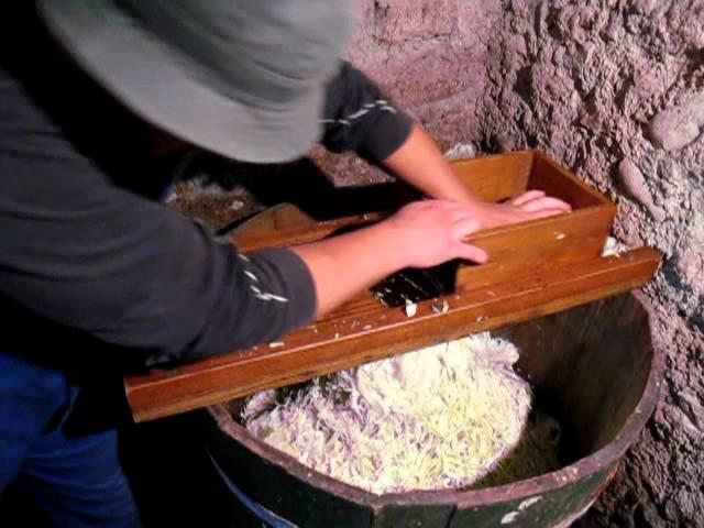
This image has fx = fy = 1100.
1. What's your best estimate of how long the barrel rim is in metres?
0.68
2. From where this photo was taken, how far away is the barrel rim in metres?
1.79
